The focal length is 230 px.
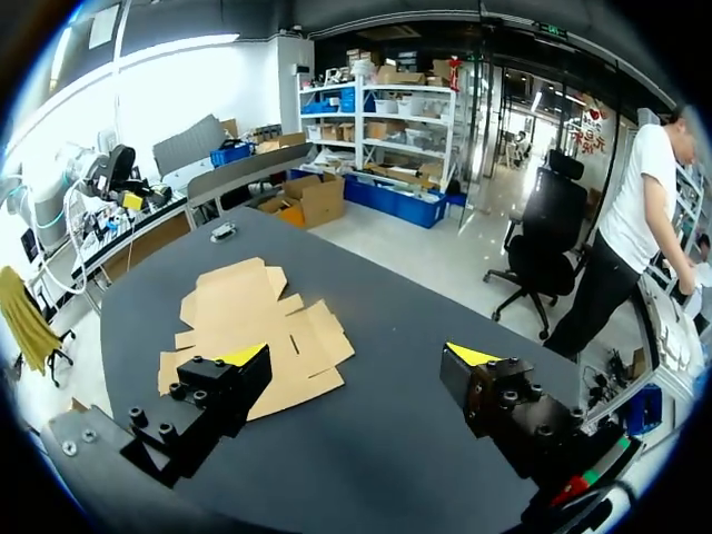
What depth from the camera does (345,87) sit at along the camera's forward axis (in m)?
2.31

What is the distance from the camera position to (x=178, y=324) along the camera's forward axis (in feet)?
1.27

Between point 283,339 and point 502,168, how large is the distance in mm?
6299

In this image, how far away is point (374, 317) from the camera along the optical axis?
426 mm

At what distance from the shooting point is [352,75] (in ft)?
7.42

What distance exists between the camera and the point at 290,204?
202.7 cm

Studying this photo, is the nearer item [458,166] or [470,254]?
[470,254]

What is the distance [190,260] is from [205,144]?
2724 mm

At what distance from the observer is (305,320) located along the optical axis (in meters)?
0.42

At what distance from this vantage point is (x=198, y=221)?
2088mm

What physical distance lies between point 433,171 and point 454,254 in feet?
3.36

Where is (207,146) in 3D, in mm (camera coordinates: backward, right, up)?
(-2256, -1941, 1557)

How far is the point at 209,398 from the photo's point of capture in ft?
0.19

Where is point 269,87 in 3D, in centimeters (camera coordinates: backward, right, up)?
(-264.9, -137.8, 279.6)

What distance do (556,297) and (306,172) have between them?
9.949ft

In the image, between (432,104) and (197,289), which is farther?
(432,104)

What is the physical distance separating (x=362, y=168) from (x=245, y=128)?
192.2 cm

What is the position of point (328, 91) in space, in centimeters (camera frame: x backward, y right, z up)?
(-264.1, -42.6, 250.4)

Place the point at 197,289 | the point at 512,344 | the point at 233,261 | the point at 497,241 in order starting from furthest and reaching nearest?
the point at 497,241 → the point at 233,261 → the point at 197,289 → the point at 512,344

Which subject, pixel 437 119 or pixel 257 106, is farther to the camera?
pixel 257 106

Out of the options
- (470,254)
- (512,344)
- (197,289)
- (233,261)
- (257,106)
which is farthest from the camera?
(257,106)

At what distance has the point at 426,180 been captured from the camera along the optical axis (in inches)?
93.84

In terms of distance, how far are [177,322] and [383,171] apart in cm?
261.6
